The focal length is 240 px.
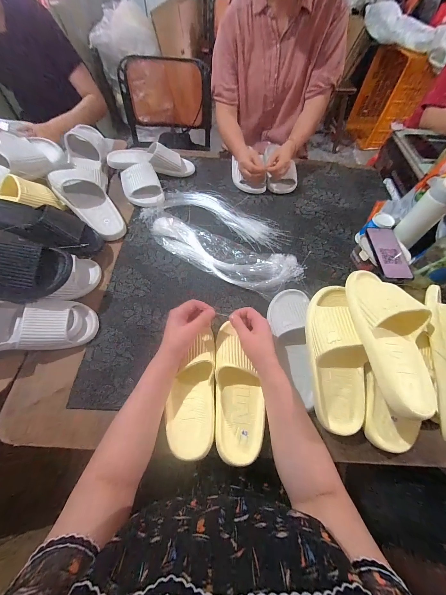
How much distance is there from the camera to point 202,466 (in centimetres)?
45.8

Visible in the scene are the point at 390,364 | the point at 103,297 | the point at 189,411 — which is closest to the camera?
the point at 390,364

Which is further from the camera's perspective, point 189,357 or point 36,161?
point 36,161

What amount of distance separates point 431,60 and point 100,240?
2604 mm

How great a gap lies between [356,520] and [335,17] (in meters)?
1.210

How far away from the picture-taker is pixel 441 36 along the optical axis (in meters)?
1.661

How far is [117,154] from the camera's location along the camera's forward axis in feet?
2.579

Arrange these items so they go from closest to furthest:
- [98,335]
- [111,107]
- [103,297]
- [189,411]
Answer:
[189,411] → [98,335] → [103,297] → [111,107]

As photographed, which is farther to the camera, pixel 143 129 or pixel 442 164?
pixel 143 129

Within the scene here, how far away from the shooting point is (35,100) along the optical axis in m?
0.963

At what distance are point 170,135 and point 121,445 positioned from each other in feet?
4.707

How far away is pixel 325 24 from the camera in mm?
721

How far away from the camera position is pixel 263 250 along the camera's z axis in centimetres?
67.3

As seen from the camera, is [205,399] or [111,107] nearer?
[205,399]

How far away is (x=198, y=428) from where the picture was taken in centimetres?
42.1

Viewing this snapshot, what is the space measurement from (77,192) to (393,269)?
32.80 inches

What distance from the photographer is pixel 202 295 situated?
1.941 feet

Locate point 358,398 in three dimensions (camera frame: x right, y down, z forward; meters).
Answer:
(0.244, 0.181, 0.433)

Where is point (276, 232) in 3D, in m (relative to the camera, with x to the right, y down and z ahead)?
(0.161, -0.195, 0.716)

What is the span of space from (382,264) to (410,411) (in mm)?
368

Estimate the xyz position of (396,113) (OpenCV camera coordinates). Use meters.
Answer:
(1.456, -1.539, 2.006)

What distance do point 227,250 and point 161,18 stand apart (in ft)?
7.484

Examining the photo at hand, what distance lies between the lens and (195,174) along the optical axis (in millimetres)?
849
